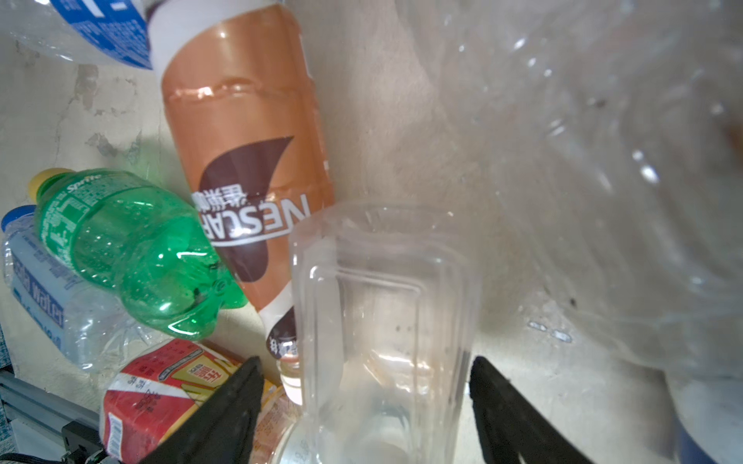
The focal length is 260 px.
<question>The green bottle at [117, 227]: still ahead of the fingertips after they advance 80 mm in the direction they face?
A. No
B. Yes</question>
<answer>A.</answer>
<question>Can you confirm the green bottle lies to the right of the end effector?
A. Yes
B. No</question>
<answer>B.</answer>
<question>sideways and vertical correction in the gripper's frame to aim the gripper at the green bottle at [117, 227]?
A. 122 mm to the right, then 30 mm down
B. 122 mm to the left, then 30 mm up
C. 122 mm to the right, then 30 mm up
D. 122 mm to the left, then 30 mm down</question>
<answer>B.</answer>
